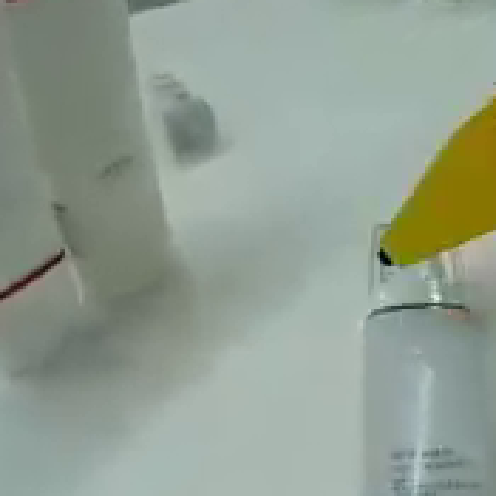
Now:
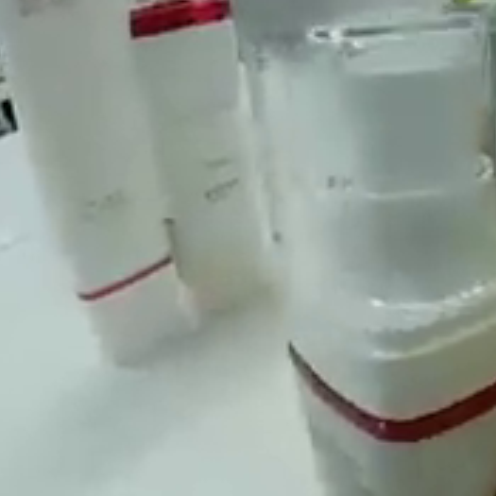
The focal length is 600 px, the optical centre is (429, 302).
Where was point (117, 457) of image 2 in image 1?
out of view
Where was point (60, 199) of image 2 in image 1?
out of view
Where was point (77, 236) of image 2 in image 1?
out of view
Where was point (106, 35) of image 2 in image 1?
out of view
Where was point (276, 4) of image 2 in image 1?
out of view
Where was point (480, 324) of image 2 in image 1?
moved
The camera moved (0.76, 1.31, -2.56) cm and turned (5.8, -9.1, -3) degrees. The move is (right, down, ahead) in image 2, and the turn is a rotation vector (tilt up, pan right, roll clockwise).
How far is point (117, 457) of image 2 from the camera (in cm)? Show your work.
Match in image 1: out of view, so can't triangulate
Estimated depth ≈ 17.1 cm
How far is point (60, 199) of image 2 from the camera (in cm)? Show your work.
Match in image 1: out of view, so can't triangulate
Estimated depth ≈ 18.1 cm
